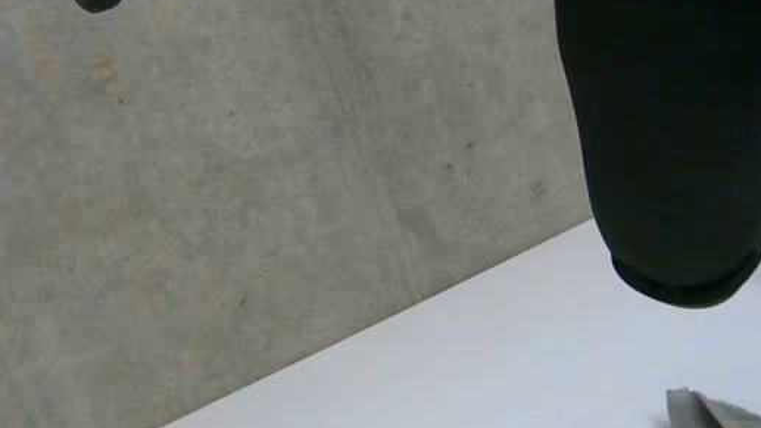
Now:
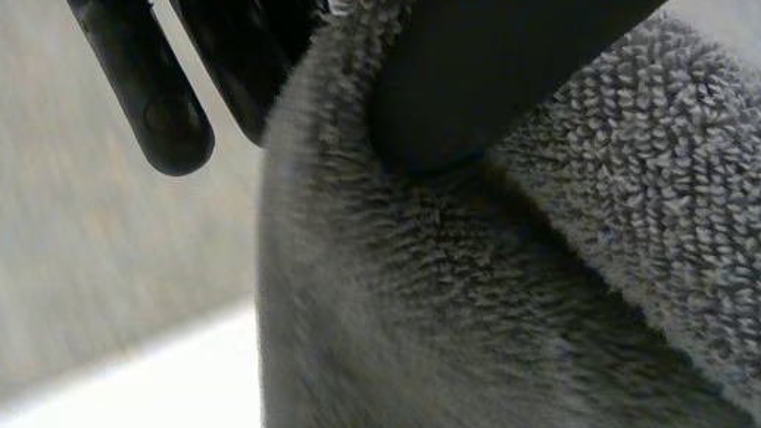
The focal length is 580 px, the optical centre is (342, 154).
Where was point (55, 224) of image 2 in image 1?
[103, 296]
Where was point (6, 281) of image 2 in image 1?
[62, 349]
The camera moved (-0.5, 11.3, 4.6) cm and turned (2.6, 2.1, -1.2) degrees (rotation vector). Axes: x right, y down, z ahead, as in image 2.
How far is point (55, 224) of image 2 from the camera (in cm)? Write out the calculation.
Match in image 1: (103, 296)
Lens distortion: small
Corrected for the turn = (103, 296) rotated by (-2.6, -2.1, 1.2) degrees = (71, 321)
Disparity in y = 321 − 224 = 97 px
Pixels from centre = 321 − 154 = 167 px
Depth = (focal length × move down − pixels from centre × move ahead) / disparity = (580 × 11.3 − 167 × 4.6) / 97 = (6554 − 768.2) / 97 = 5785.8 / 97 = 59.6 cm
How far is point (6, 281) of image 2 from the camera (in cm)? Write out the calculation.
Match in image 1: (62, 349)
Lens distortion: small
Corrected for the turn = (62, 349) rotated by (-2.6, -2.1, 1.2) degrees = (26, 376)
Disparity in y = 376 − 281 = 95 px
Pixels from centre = 376 − 154 = 222 px
Depth = (focal length × move down − pixels from centre × move ahead) / disparity = (580 × 11.3 − 222 × 4.6) / 95 = (6554 − 1021.2) / 95 = 5532.8 / 95 = 58.2 cm
